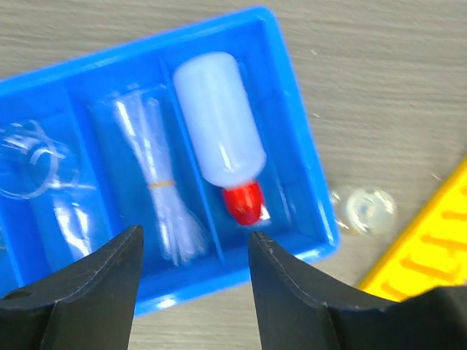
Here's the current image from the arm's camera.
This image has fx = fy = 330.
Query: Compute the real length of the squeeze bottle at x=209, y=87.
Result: I'd say 15.1 cm.
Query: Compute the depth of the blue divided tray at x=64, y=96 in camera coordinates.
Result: Estimated at 27.3 cm.
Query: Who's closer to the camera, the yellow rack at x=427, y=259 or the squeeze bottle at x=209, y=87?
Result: That would be the squeeze bottle.
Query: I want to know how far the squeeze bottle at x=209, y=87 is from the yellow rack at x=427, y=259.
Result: 27.5 cm
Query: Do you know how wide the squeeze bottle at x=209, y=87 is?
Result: I'd put it at 5.7 cm.
